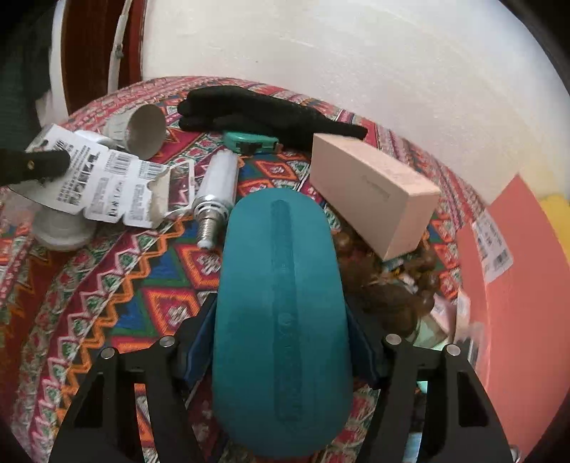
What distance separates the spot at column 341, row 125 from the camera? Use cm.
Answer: About 17.3 cm from the camera.
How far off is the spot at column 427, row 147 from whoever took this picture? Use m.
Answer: The spot at column 427, row 147 sits about 0.425 m away.
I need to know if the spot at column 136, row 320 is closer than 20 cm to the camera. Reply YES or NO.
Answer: YES
